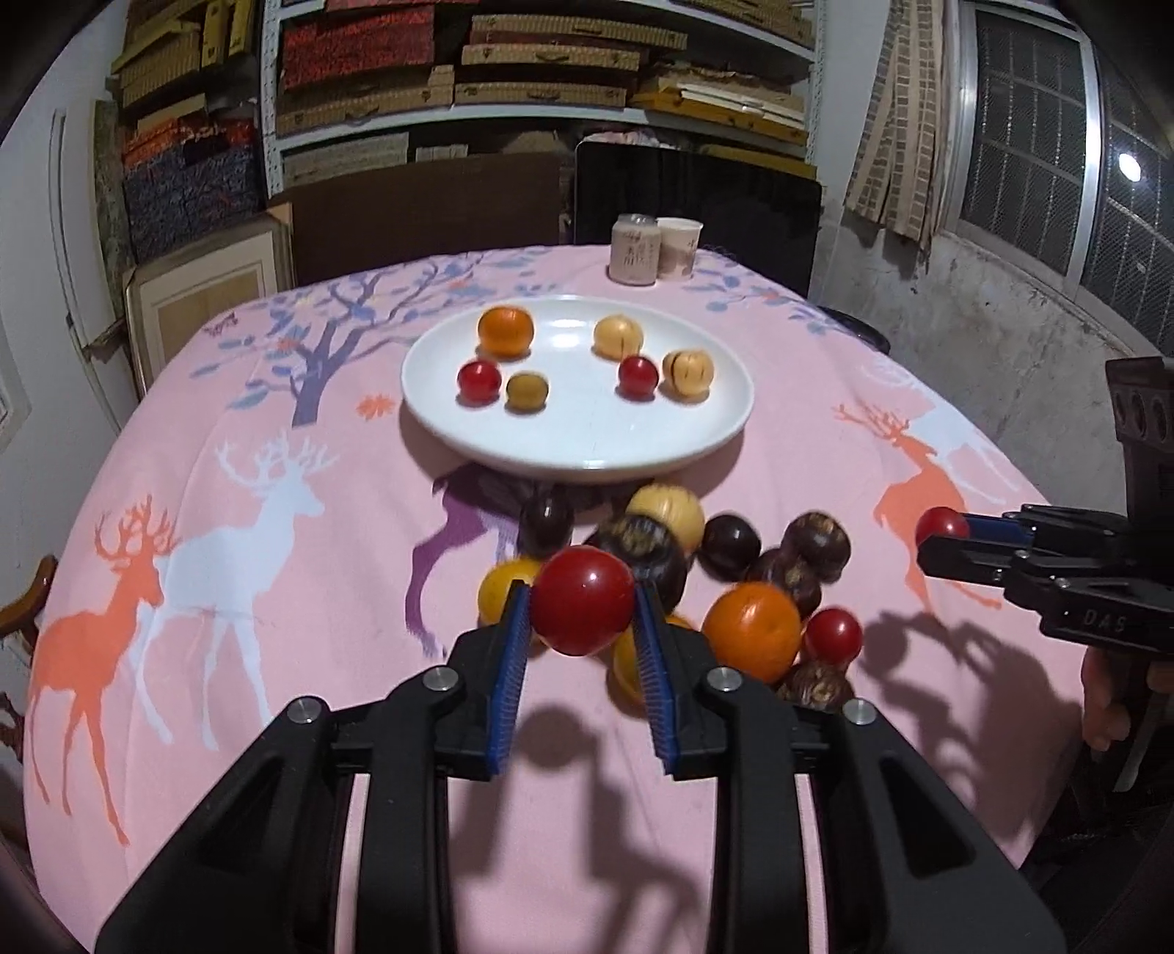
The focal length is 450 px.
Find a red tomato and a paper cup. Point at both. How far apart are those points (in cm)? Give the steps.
Red tomato: pixel (585, 591), depth ≈ 11.1 cm
Paper cup: pixel (679, 233), depth ≈ 53.2 cm
Gap across the image ≈ 38.7 cm
Depth gap = 53.2 - 11.1 = 42.1 cm
Total distance = √(gap across the image² + depth gap²) = √(38.7² + 42.1²) = 57.2 cm
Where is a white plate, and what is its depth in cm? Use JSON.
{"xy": [588, 435], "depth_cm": 29.8}
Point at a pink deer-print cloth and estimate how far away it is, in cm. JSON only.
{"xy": [323, 548], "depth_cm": 22.3}
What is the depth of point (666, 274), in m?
0.584
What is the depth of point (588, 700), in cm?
17.7
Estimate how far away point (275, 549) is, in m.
0.216
